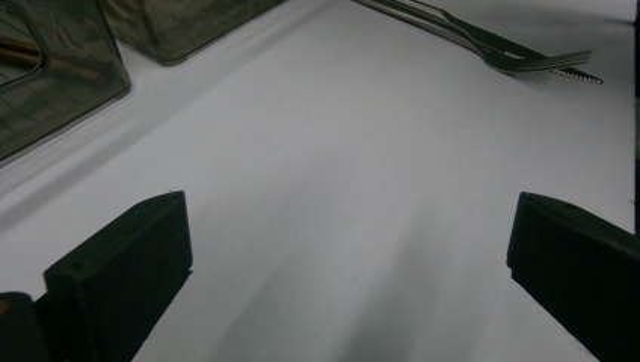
Could you check if the surface at (352,317) is closer to the camera than 26 centimeters?
yes
Let me know the depth of the fork seen at (529,61). Tell me briefly.
About 22.6 centimeters.
Roughly how far is the surface at (248,157) from the surface at (347,323) in the actual scene? Answer in a sentence.
I get 9.2 centimeters.
Is the distance from the camera to the surface at (435,266) greater than the distance to the surface at (248,157)?
no
What's the spatial distance between the fork seen at (529,61) and the surface at (41,222)? Tell me briefly.
Around 29.4 centimeters, point to point.
Distance of the surface at (352,317) relative to the surface at (67,163)? Tell me briefly.
About 14.9 centimeters.
